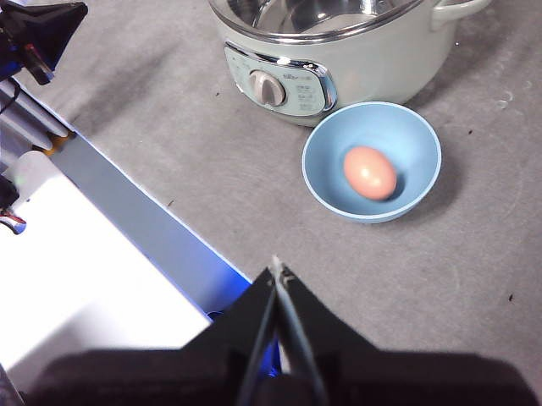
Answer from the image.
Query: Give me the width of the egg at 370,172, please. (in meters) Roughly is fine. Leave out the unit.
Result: 0.04
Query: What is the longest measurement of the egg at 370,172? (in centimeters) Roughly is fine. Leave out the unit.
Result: 6
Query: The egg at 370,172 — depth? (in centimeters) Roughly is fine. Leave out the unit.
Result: 35
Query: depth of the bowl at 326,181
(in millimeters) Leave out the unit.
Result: 374
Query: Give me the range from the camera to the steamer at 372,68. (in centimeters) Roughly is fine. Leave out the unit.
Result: 33
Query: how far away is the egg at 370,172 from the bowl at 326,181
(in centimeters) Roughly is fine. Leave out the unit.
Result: 4
